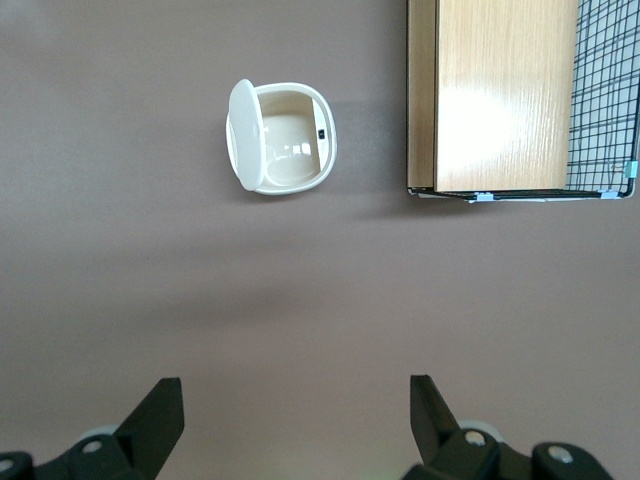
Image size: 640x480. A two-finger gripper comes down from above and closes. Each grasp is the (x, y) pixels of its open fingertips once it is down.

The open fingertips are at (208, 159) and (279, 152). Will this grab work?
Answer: Yes

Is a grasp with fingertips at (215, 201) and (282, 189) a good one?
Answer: No

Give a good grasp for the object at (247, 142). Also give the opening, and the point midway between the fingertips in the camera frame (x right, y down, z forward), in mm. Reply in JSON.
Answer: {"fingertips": [[209, 129], [273, 132]], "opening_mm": 70, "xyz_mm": [-89, -119, 415]}

